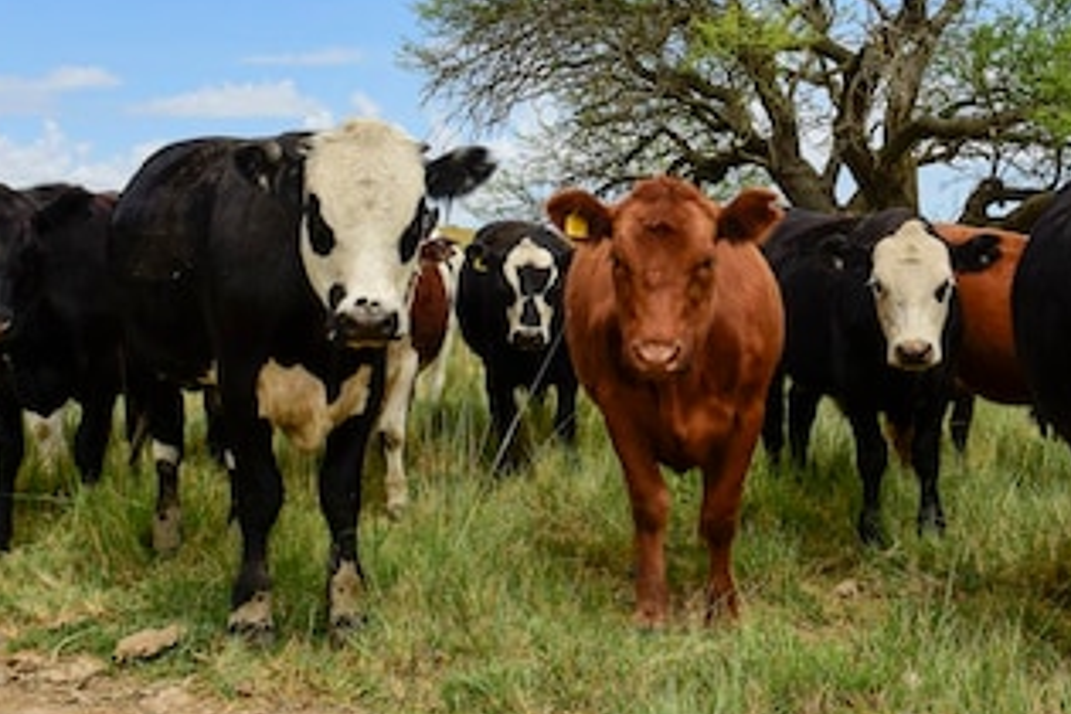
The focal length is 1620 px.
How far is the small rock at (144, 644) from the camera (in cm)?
639.8
